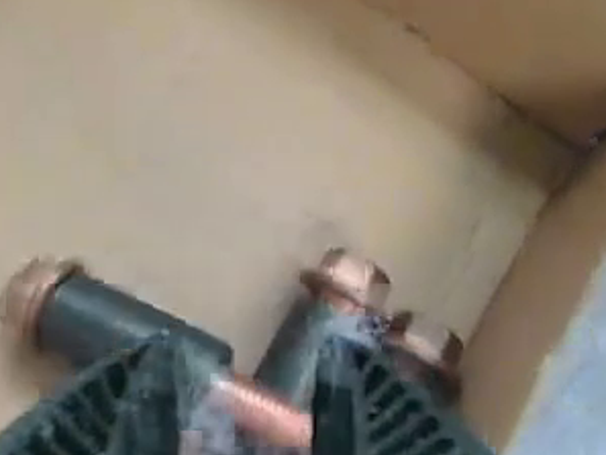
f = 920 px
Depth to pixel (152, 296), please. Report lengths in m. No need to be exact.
It's about 0.20 m away.
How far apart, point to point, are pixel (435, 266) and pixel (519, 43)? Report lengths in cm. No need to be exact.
Looks like 5 cm.
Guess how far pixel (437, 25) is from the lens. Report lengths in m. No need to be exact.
It's about 0.22 m away.
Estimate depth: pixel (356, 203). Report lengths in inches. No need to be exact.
The camera is 8 in from pixel (356, 203).
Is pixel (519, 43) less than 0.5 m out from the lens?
yes
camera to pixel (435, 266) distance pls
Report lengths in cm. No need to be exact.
Roughly 21 cm from the viewpoint.
